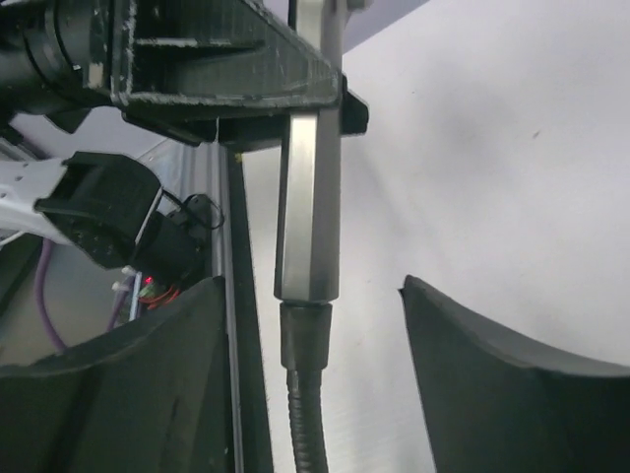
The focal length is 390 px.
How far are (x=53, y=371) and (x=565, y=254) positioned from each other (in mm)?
270

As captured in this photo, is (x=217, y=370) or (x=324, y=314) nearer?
(x=324, y=314)

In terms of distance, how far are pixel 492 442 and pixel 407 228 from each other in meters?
0.24

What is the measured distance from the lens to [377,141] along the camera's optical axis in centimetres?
38.1

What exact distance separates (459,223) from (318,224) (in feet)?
0.59

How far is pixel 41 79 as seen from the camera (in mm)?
189

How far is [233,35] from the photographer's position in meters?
0.14

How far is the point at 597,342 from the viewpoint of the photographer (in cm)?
20.8

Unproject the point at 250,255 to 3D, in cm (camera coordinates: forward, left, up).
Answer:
(38.7, 6.4, -2.1)

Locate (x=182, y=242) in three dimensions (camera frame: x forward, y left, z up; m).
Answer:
(0.382, 0.131, -0.008)

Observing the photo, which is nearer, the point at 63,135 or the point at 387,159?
the point at 387,159

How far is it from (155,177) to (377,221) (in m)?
0.20

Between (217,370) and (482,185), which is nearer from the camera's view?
(482,185)

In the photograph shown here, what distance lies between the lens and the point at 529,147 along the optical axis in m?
0.29

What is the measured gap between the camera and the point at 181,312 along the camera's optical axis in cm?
10.6

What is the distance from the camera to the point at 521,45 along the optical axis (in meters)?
0.36

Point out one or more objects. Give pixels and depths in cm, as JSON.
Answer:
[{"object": "fitting", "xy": [310, 207], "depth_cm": 14.5}]

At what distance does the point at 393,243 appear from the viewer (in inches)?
12.09
